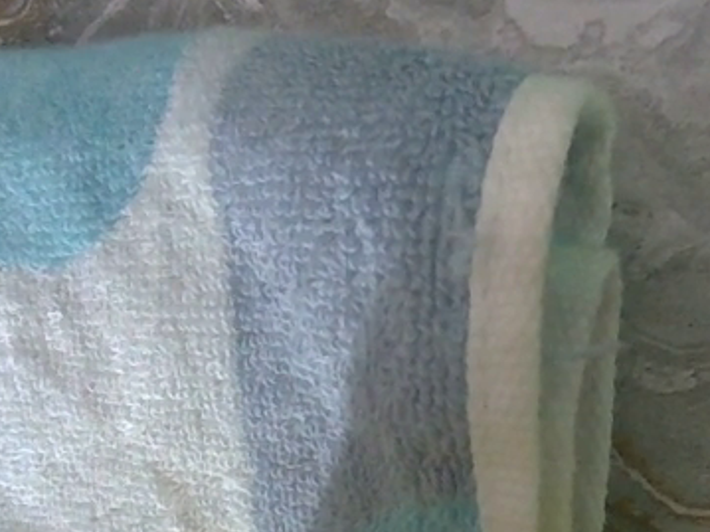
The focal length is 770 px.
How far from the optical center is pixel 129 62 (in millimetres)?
100

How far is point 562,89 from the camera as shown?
0.242 ft

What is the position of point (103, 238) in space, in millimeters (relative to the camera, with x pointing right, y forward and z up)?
(-30, 97, 3)

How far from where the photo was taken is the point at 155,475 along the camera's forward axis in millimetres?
99

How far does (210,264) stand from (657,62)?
0.184 ft

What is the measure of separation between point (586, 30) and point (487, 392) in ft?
0.15

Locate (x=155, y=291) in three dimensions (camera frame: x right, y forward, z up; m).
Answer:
(-0.023, 0.094, -0.003)

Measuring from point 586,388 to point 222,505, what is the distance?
0.05 m

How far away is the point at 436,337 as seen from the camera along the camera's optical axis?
75 mm

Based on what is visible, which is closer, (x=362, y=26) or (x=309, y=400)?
(x=309, y=400)

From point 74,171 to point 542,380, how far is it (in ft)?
0.20

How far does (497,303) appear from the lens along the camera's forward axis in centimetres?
7.1

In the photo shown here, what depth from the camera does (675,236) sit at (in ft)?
0.28

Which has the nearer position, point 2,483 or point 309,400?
point 309,400

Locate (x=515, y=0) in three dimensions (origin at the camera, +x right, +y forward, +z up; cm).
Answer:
(2.0, 9.6, 3.2)

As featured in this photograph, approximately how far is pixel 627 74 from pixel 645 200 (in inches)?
0.59

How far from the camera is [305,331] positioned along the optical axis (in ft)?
0.28

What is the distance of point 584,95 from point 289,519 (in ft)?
0.19

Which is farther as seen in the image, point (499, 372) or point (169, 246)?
point (169, 246)

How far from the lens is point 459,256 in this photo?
7.3cm

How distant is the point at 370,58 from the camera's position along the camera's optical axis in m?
0.09
